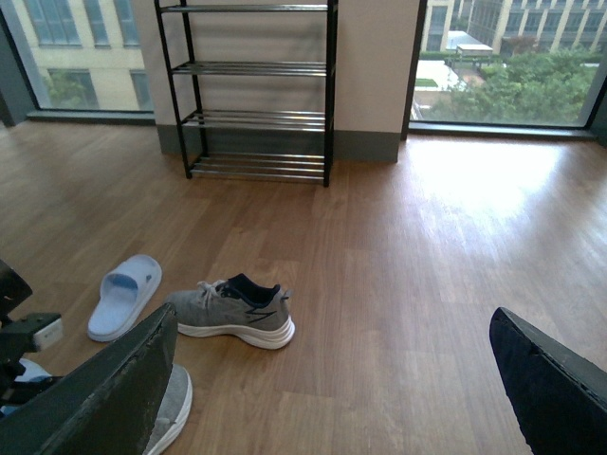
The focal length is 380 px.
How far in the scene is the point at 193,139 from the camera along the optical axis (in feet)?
4.748

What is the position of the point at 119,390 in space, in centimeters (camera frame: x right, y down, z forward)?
(-3.6, 3.0, 7.2)

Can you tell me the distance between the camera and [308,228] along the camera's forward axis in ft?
3.443

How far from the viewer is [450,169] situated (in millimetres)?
1407

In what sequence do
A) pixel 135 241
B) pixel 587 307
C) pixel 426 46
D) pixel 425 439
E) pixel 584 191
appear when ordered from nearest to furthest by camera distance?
pixel 425 439 → pixel 587 307 → pixel 135 241 → pixel 584 191 → pixel 426 46

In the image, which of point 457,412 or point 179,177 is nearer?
point 457,412

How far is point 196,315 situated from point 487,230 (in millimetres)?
807

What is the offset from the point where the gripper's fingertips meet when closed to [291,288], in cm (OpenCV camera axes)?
(-3.5, 10.3, 74.0)

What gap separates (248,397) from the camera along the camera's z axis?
0.629m

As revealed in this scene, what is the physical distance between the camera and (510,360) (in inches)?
3.54

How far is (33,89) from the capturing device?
1820mm

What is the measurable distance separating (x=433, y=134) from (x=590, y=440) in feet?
5.789

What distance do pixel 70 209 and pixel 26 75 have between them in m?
1.114

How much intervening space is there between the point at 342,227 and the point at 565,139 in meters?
1.270

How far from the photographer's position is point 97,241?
0.994 meters

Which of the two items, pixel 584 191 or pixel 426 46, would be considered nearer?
pixel 584 191

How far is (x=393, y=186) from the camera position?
1.280 m

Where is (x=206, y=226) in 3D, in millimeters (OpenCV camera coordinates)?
(-274, -17, 1063)

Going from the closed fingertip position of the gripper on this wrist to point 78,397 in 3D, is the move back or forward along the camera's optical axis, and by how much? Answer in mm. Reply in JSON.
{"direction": "back", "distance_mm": 35}

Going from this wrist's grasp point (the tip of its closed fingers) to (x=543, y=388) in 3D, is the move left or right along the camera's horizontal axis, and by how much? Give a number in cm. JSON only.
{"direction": "right", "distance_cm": 4.3}

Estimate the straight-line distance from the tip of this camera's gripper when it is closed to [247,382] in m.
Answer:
0.609

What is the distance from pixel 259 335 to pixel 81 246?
0.588 m

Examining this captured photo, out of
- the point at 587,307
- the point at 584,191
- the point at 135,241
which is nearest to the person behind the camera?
the point at 587,307

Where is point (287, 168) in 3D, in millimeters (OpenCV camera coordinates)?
(-59, -234, 1388)

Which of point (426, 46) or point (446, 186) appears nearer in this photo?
point (446, 186)

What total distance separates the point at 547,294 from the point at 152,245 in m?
0.956

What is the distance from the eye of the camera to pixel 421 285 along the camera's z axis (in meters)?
0.853
